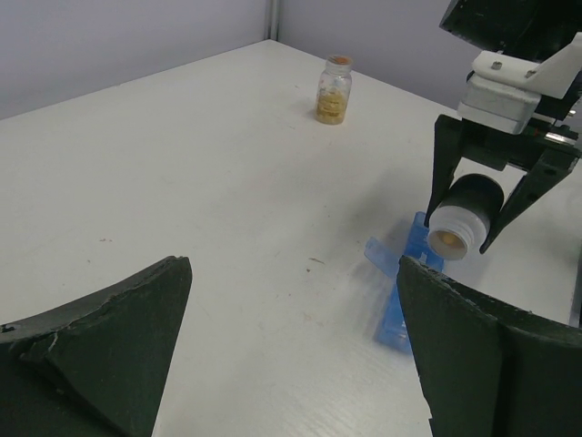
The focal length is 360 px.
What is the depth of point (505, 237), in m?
0.427
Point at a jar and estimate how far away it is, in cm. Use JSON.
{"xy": [334, 81], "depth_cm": 53.5}
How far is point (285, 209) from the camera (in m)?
0.420
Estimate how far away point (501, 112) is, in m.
0.216
